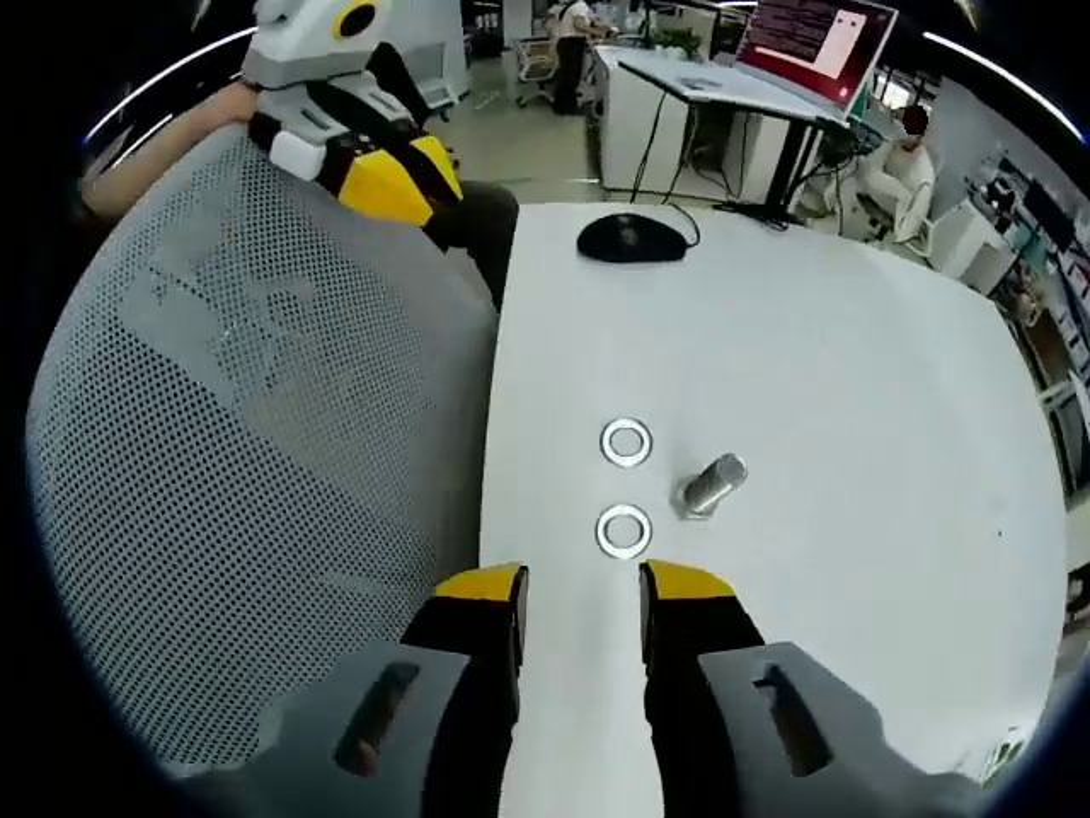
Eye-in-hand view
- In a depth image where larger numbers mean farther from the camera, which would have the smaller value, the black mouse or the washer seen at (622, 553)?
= the washer
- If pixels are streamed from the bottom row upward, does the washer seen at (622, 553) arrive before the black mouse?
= yes
